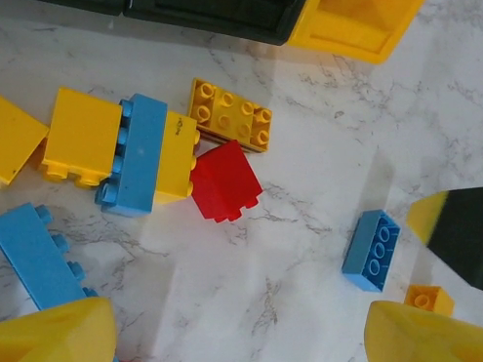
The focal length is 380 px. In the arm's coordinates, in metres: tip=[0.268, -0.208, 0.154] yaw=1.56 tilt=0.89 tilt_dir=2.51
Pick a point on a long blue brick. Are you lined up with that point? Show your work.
Long blue brick: pixel (50, 279)
Going straight down, the gripper lands at: (90, 287)
Gap right in the picture ≈ -0.025 m
Gap up in the picture ≈ 0.006 m
Picture right, in the arm's axes = (cos(yaw), sin(yaw)) = (cos(1.56), sin(1.56)) = (0.011, 1.000)
Picture up, in the arm's axes = (-sin(yaw), cos(yaw)) = (-1.000, 0.011)
Move = gap right × picture right + gap up × picture up = -0.025 × (0.011, 1.000) + 0.006 × (-1.000, 0.011) = (-0.006, -0.025) m
Target = tip + move = (0.268, -0.208) + (-0.006, -0.025) = (0.262, -0.233) m
Distance to move = √((-0.006)² + (-0.025)²) = 0.026 m
Lined up (within 0.02 m)? 0.026 ≥ 0.02, so no
